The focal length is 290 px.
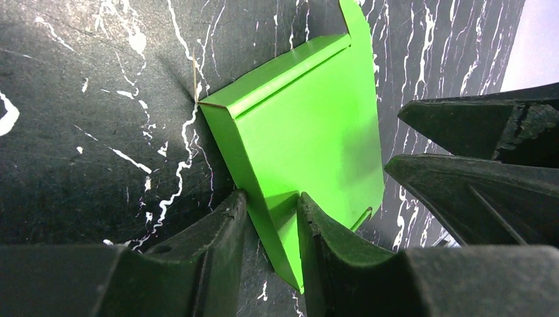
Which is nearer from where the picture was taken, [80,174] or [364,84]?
[80,174]

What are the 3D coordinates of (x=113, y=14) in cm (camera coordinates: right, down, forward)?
(-5.4, -4.9, 9.5)

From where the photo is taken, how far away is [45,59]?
86 millimetres

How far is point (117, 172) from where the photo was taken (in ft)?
0.355

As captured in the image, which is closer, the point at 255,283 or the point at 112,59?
the point at 112,59

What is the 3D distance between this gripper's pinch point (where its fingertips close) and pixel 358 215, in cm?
8.1

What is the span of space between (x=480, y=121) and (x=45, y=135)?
0.204 m

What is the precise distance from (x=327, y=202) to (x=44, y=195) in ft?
0.431

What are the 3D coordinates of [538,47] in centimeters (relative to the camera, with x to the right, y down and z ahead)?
(54.6, -23.4, 58.3)

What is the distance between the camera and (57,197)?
3.81 inches

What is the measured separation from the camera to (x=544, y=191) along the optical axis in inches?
4.41

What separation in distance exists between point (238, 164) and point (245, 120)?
2.5 centimetres

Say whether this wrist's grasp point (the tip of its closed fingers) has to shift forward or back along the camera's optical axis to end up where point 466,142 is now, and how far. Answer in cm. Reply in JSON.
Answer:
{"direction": "forward", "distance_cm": 2.4}

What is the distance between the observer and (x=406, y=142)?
0.291 metres

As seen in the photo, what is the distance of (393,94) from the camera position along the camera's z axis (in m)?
0.245

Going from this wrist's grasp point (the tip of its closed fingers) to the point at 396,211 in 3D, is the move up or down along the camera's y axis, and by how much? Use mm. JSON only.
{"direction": "down", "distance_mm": 39}

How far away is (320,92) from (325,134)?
23mm

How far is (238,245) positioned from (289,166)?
0.044 meters

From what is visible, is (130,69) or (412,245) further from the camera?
(412,245)

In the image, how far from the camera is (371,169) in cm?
19.6

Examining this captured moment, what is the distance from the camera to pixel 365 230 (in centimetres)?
27.7

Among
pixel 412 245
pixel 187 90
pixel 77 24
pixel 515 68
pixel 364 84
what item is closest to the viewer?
pixel 77 24

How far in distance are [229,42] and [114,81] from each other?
5.1cm

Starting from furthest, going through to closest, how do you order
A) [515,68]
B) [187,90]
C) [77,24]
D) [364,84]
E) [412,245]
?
[515,68], [412,245], [364,84], [187,90], [77,24]

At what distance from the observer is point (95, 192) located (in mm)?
105

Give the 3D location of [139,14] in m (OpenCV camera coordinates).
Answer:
(-0.048, -0.052, 0.100)

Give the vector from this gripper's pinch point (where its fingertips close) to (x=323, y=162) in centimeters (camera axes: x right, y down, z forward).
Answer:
(2.9, -1.7, 0.5)
